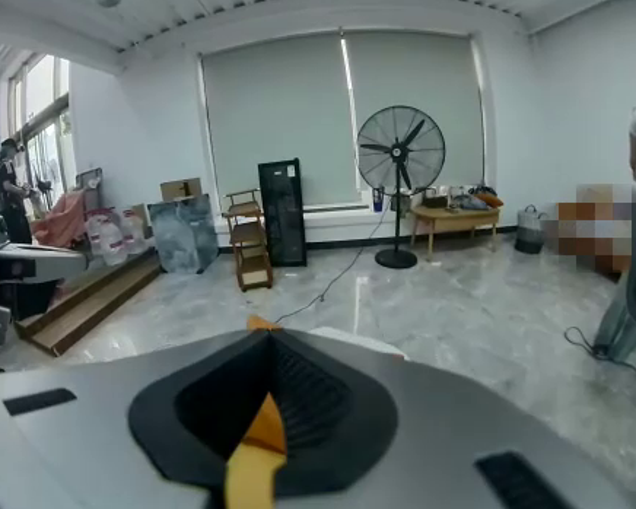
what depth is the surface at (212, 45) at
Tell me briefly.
Roughly 1.75 metres from the viewpoint.

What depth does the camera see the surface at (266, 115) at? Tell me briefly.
2.24 metres or so.

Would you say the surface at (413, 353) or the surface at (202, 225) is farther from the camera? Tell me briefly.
The surface at (202, 225).

